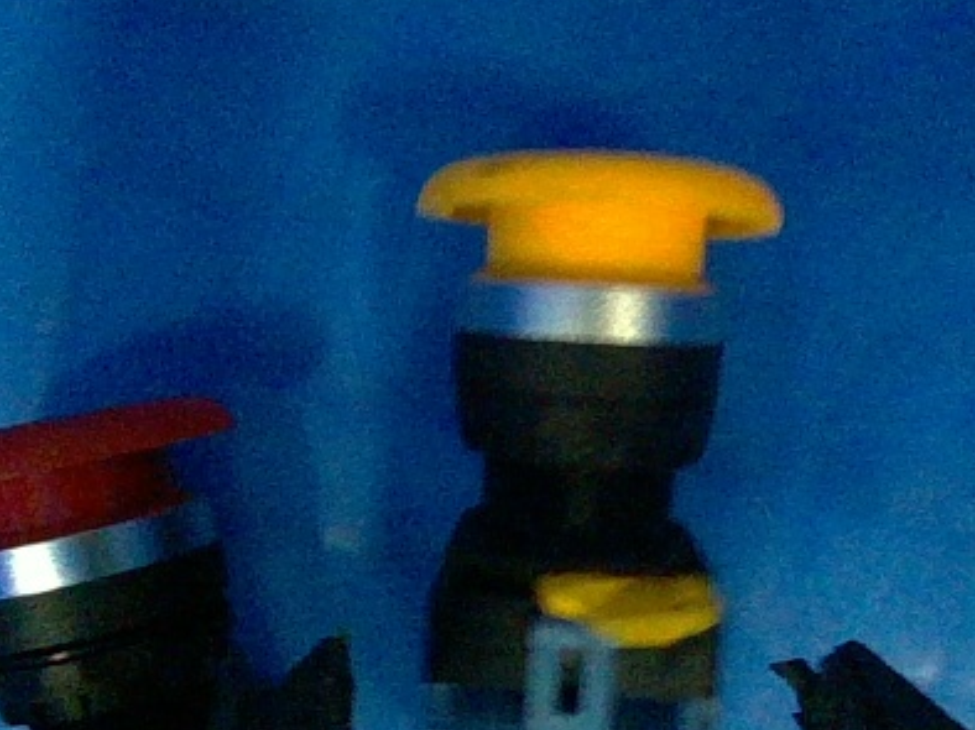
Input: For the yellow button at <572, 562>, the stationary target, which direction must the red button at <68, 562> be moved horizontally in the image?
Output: Right.
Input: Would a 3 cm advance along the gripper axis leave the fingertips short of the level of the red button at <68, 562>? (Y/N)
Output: N.
